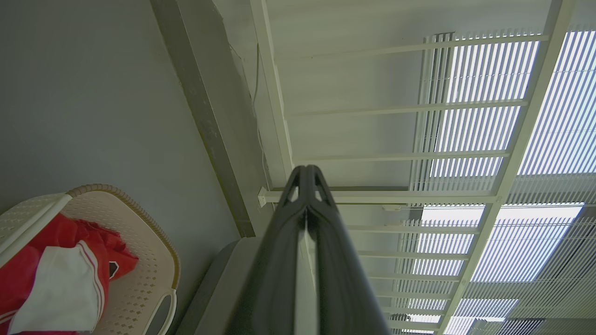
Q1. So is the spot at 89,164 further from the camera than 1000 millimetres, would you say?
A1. No.

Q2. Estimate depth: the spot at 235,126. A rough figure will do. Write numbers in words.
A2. Eight hundred thirty-three millimetres.

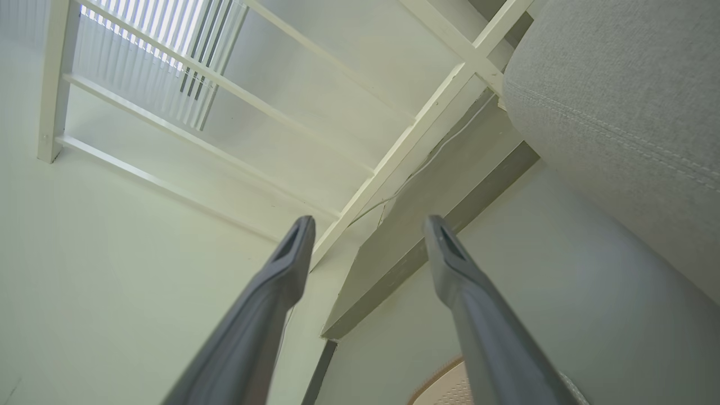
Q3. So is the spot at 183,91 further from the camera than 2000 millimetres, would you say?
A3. No.

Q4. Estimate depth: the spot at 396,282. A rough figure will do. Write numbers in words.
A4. Eight hundred sixty-one millimetres.

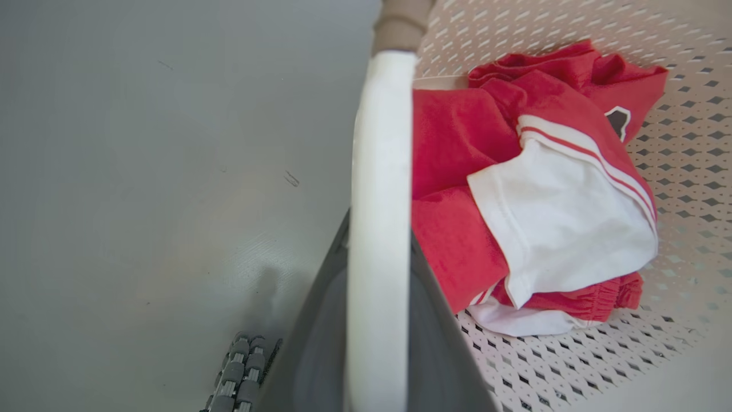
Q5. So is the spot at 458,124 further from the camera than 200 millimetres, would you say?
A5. No.

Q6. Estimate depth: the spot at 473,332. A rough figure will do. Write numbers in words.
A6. One hundred eighty-seven millimetres.

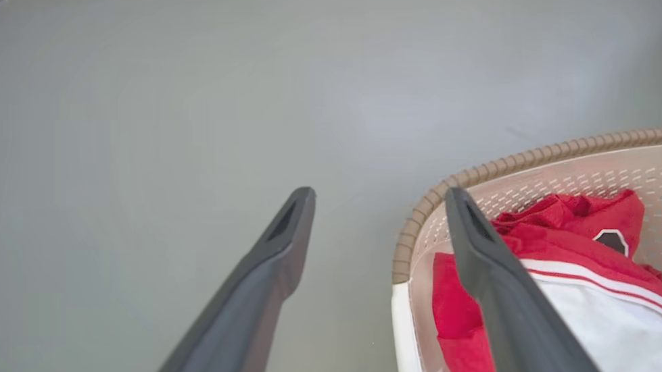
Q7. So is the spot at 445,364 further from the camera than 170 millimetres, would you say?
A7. Yes.

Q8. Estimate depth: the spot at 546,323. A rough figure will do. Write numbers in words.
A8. Fifty-seven millimetres.

